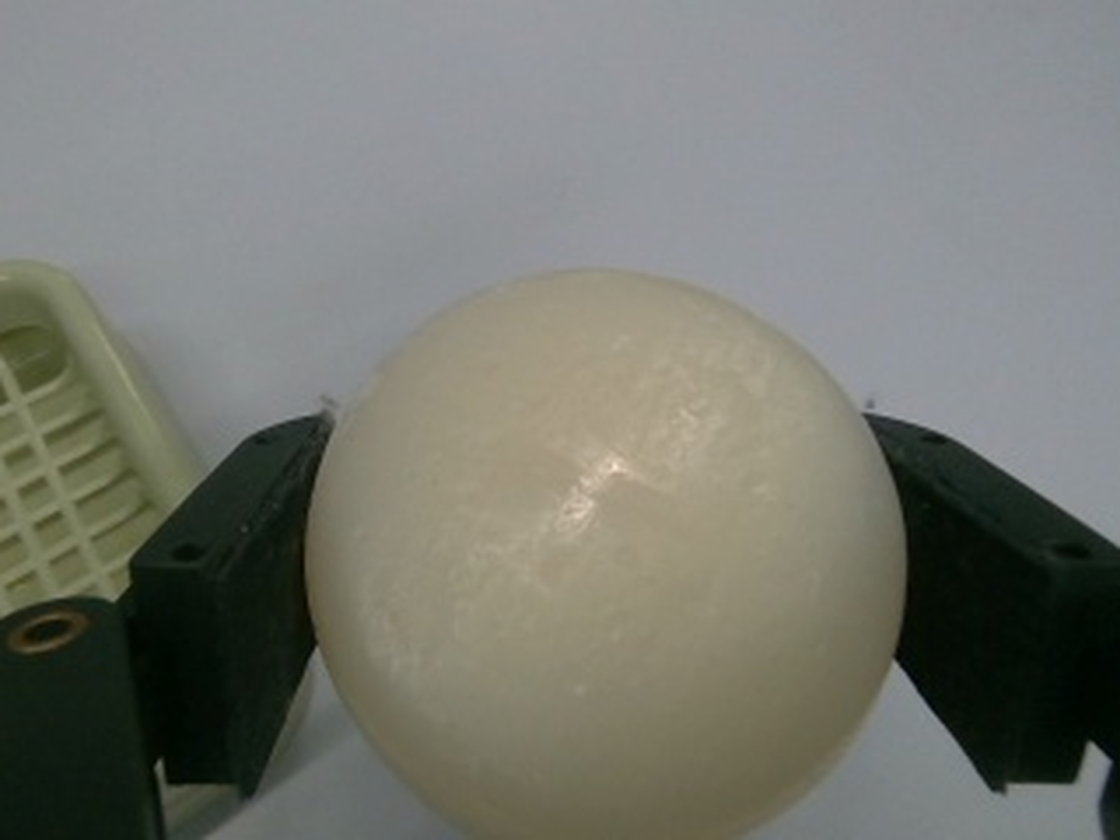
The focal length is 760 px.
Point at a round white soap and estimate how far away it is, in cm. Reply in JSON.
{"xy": [607, 544], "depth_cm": 7.0}
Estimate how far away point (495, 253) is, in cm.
21.6
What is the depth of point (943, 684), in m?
0.079
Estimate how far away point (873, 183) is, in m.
0.234
